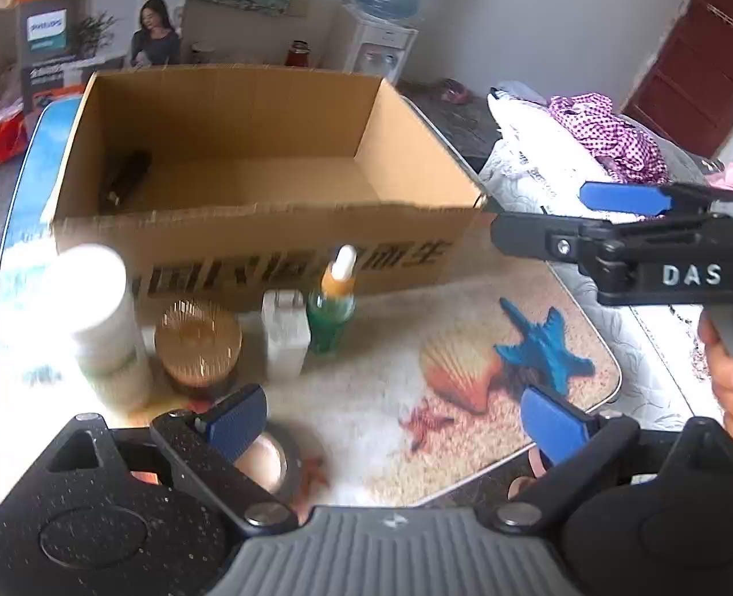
From the viewpoint of this photo, the surface at [334, 12] is 1.52 m away.
In this image, the depth of the surface at [533, 44] is roughly 1.92 m.
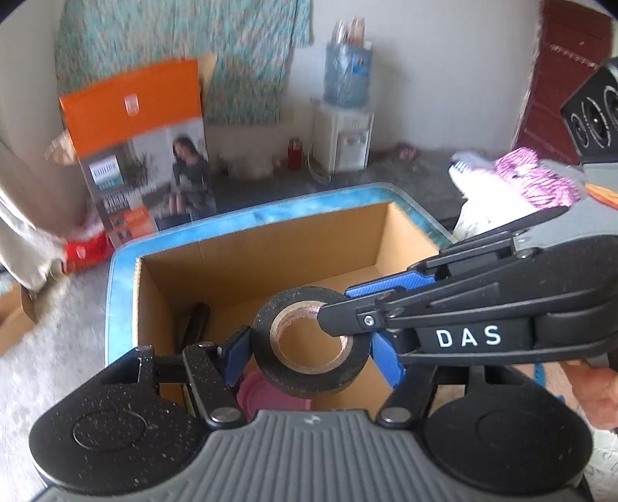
From the viewpoint of this photo, the surface at [184, 340] is 0.31 m away.
In this image, the depth of the surface at [326, 472] is roughly 0.04 m.
